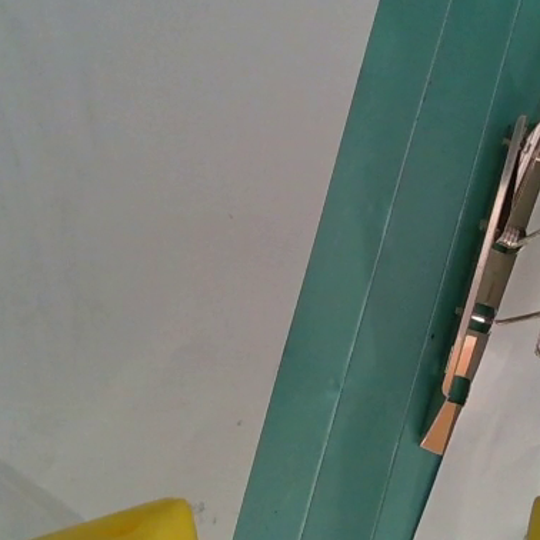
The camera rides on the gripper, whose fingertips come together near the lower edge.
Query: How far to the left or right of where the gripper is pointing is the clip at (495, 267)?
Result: Right by 3.8 centimeters.
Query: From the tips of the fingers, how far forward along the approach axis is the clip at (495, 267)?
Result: 7.9 centimeters.
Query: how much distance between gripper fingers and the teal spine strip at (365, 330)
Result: 6.8 centimeters.
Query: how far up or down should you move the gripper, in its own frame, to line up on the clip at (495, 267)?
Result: Up by 1.6 centimeters.
